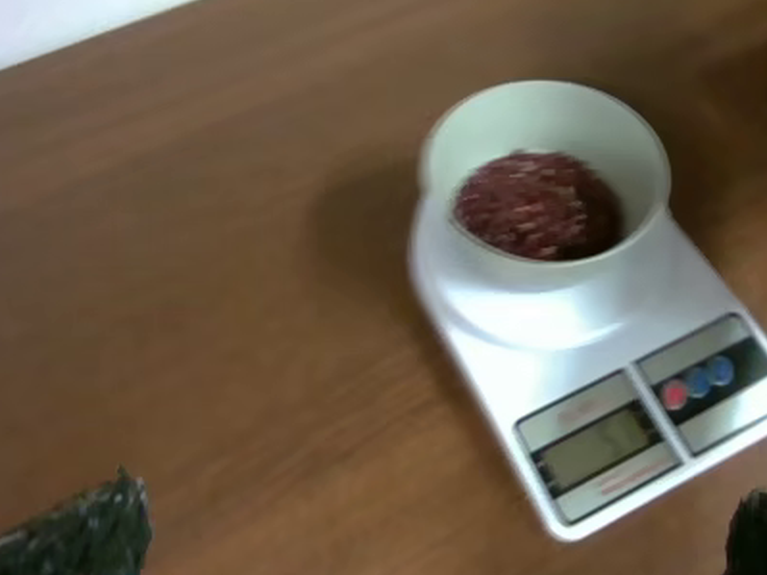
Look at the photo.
gripper pushed 0.1 meters where it points... still short of the scale near x=629, y=377?

Yes

Should the TCP slide left or right to align with the scale near x=629, y=377?

Hmm, right.

